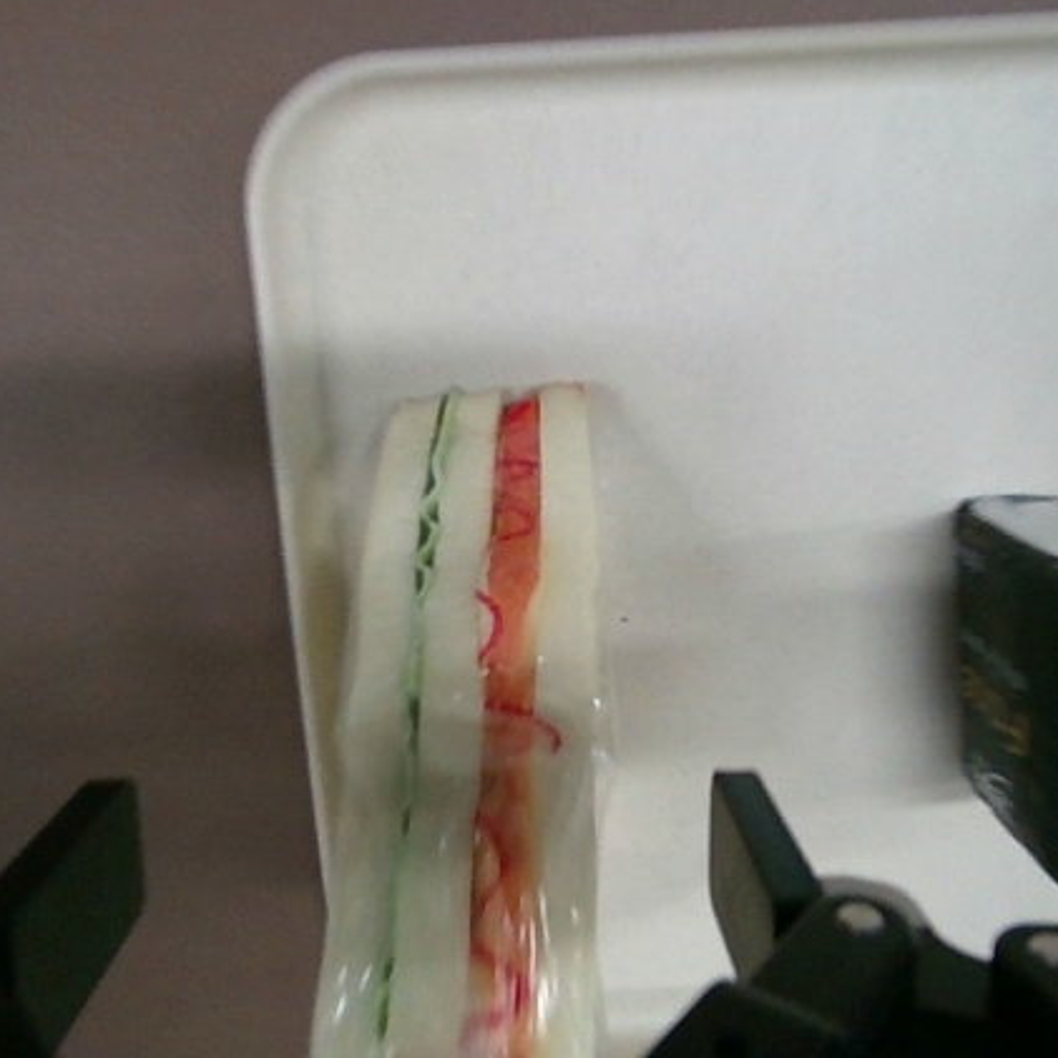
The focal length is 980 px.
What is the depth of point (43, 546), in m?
0.250
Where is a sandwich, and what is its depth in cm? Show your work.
Position in the image: (473, 732)
Edges: (341, 718), (607, 725)
Size in the image = sqrt((607 - 341)^2 + (725 - 718)^2) = 266 px
True size: about 5.2 cm
Depth = focal length * true size / size in the image = 980 * 5.2 / 266 = 19.2 cm
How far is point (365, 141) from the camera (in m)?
0.228
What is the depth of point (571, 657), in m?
0.195
